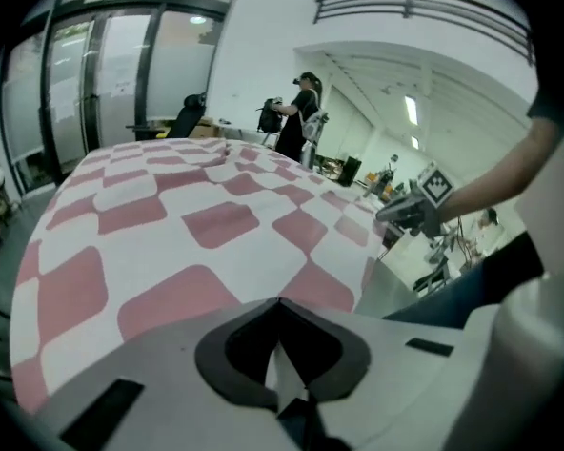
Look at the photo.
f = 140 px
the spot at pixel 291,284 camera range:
12.9 cm
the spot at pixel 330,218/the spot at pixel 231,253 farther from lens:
the spot at pixel 330,218
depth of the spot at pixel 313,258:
16.4 cm
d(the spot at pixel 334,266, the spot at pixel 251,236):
10.5 cm
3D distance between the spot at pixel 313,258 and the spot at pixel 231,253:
9.3 cm
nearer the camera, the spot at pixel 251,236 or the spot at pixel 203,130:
the spot at pixel 251,236
